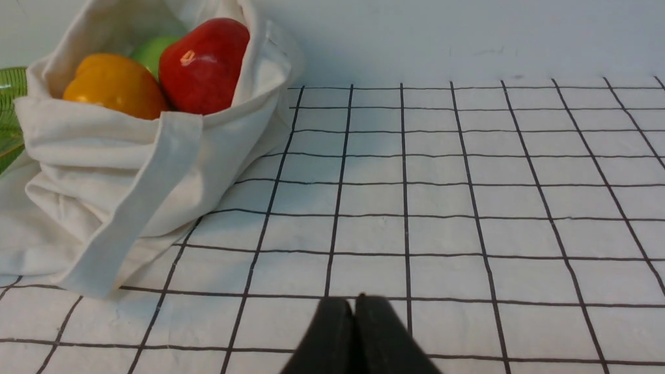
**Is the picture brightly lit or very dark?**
It is fairly brightly lit, with the pale surface and objects easy to see.

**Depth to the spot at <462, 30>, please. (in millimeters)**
552 millimetres

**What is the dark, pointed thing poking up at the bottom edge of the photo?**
The tip of the gripper

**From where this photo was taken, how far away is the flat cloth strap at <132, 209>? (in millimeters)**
318 millimetres

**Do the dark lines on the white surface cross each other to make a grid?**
Yes, they do.

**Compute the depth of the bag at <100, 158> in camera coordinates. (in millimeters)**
375 millimetres

